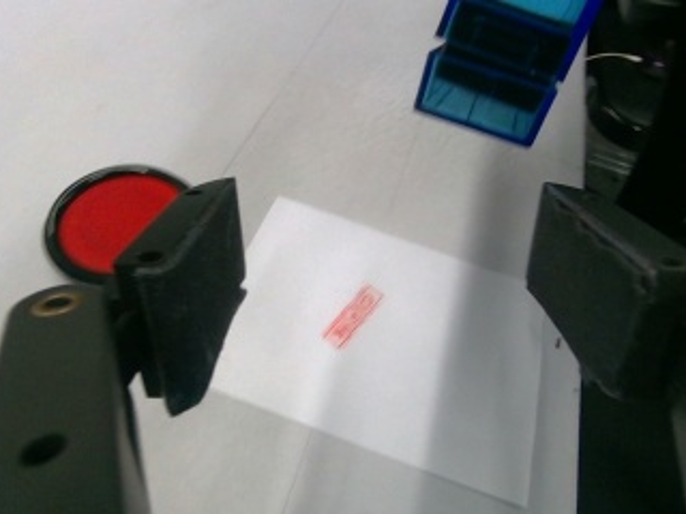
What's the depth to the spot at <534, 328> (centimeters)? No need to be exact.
22cm.

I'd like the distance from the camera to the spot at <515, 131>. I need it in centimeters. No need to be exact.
11cm.

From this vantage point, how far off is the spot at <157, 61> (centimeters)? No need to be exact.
30cm.

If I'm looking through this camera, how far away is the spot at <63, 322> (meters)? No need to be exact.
0.07m.

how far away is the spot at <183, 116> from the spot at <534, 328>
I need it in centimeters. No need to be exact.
23cm.

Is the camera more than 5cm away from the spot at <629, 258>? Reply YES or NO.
YES.

